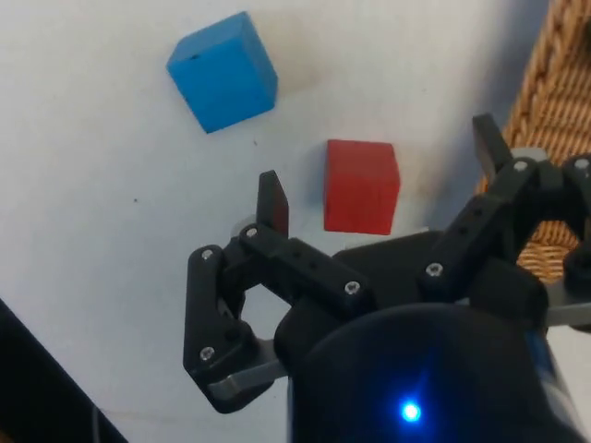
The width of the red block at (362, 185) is 5 centimetres.
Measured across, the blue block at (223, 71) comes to 6 centimetres.
